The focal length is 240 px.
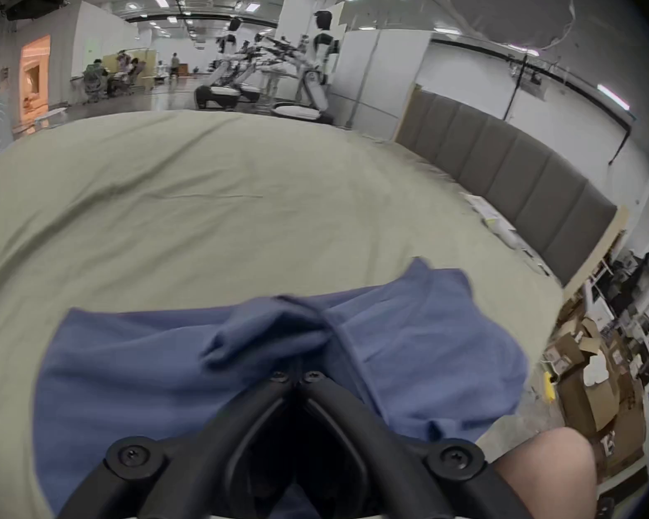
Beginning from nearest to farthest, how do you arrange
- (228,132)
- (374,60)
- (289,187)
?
1. (289,187)
2. (228,132)
3. (374,60)

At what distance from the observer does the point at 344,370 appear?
13.4 centimetres

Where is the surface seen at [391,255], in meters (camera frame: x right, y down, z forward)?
(0.088, -0.005, 0.302)

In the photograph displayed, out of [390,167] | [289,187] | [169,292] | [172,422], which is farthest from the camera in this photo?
[390,167]

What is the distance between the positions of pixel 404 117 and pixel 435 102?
223 millimetres

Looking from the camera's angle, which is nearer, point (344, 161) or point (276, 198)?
point (276, 198)

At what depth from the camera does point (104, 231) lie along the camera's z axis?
0.173 meters

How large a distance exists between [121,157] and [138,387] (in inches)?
17.06

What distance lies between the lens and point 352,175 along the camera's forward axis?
49.6cm

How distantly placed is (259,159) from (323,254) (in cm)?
28.0

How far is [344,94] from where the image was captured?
327.9cm

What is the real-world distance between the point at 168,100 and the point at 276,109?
131.87 inches

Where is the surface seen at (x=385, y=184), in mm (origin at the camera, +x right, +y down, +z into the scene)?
(145, -176, 527)

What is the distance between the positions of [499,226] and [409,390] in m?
0.661

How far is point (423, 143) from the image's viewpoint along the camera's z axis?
104.5 centimetres

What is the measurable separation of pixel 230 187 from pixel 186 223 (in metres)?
0.105

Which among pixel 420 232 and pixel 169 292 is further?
pixel 420 232

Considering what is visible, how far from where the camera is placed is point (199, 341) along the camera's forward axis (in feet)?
0.402

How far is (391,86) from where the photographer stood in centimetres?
243.3

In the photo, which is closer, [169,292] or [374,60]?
[169,292]

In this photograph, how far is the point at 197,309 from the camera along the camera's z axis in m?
0.150

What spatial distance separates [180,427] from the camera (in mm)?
88

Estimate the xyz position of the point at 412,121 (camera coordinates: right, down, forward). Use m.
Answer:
(0.488, -0.729, 1.079)
